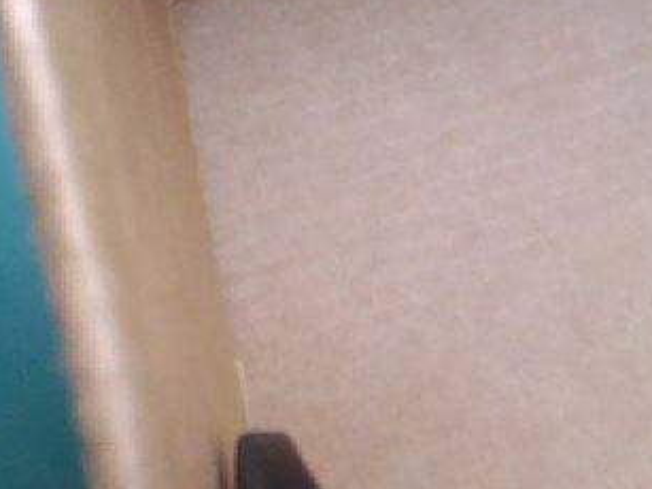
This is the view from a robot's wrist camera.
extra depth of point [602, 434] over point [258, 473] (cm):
5.8
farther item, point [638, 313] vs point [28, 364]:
point [28, 364]
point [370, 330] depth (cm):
16.0
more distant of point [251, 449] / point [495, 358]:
point [495, 358]
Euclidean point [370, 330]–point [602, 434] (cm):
3.6
